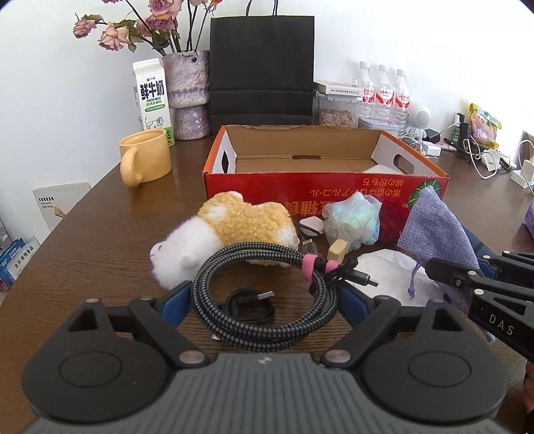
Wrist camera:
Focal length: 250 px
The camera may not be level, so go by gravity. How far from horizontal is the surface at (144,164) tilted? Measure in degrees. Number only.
86
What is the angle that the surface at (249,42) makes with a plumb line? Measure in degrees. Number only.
4
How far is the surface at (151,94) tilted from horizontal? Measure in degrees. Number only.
89
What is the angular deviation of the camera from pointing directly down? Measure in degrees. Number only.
56
